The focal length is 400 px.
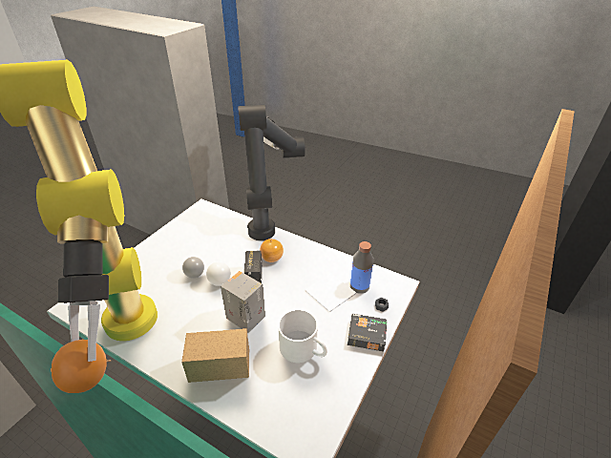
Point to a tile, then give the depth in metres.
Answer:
(330,292), 1.109 metres

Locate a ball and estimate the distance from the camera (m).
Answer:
(218, 273), 1.089 m

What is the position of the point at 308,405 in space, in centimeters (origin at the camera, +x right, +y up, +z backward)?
(0.7, -37.8, -86.4)

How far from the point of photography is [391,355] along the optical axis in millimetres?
1830

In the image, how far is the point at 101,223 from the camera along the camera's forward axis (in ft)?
2.23

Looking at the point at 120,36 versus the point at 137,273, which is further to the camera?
the point at 120,36

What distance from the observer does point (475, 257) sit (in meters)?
2.35

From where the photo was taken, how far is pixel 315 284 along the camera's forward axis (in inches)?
44.53

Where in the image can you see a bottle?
(362, 268)

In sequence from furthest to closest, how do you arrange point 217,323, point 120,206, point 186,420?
point 186,420 > point 217,323 > point 120,206

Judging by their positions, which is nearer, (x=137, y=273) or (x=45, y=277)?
(x=137, y=273)

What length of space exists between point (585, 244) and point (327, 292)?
1.35 meters

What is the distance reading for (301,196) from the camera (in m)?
2.82

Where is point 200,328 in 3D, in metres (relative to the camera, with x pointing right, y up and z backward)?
(-0.263, -0.251, -1.018)

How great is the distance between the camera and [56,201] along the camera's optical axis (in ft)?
2.11

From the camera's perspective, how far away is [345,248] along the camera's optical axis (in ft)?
7.85

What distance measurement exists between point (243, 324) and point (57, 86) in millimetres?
632

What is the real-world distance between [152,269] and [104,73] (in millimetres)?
1172

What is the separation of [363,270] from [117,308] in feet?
1.99

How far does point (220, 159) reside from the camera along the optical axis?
2.10m

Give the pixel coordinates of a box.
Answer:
[216,355]
